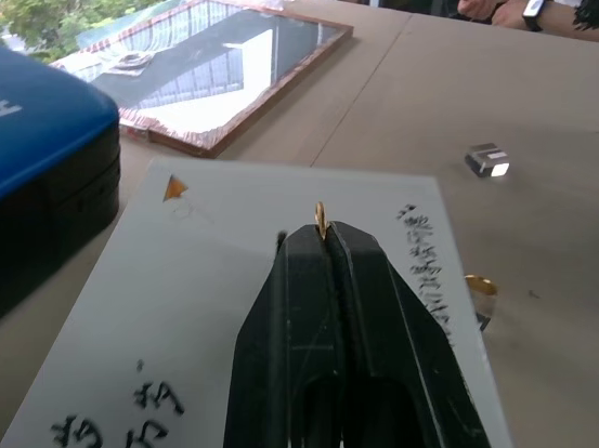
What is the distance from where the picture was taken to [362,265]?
0.074 meters

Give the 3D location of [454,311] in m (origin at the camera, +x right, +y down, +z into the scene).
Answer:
(0.050, 0.028, 0.139)

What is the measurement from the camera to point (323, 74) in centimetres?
54.8

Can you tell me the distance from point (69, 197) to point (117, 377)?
8.08 inches

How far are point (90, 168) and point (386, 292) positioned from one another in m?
0.278

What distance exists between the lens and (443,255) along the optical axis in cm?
15.6

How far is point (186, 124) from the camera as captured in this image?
42.8 cm

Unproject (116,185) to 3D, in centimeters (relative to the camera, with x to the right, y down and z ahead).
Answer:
(-14.5, -3.1, 33.2)

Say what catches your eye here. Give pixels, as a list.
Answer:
- small clear block (487, 160)

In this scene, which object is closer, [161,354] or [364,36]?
[161,354]

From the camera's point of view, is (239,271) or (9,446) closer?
(9,446)

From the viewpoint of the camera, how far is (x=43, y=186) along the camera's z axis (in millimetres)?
257

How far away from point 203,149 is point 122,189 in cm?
8.3

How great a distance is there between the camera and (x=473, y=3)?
38.45 inches

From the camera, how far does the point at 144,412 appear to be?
0.370 ft

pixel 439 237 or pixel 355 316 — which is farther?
pixel 439 237

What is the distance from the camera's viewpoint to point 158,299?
0.448ft

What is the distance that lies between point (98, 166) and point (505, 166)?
0.357 metres
